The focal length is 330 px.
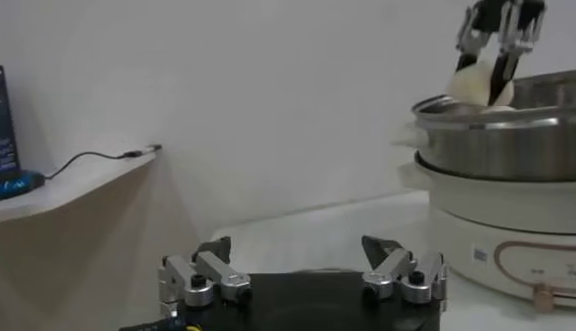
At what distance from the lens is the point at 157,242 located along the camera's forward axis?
0.812 metres

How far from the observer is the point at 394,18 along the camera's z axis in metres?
0.670

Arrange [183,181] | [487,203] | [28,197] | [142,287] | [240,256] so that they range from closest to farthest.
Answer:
[487,203]
[28,197]
[240,256]
[183,181]
[142,287]

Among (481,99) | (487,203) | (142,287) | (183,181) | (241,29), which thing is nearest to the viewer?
(487,203)

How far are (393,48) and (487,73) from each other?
0.307 metres

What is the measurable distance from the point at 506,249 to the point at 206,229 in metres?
0.622

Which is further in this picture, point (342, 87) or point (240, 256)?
point (342, 87)

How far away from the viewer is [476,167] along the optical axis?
36.1cm

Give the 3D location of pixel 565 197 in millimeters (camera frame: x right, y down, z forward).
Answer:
(262, 30, 314)

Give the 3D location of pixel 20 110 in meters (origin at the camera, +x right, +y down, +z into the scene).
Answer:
(-0.635, -0.130, 0.756)

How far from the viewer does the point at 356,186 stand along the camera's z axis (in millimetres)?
756

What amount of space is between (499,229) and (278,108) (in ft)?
1.579

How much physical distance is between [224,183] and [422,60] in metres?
0.508

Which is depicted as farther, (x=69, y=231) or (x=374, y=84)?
(x=69, y=231)

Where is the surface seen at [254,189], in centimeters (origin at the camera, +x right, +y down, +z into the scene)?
(-7.9, 5.6, 76.8)

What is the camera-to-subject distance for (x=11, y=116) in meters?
0.712

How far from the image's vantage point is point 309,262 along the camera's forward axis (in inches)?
21.61

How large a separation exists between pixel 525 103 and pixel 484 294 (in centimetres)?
30.7

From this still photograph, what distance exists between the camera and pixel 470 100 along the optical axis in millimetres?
417

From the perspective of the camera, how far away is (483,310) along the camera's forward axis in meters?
0.375

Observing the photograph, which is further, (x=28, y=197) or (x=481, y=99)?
(x=28, y=197)

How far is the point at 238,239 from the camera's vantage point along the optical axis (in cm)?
69.0

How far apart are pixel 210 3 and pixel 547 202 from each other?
2.179 ft
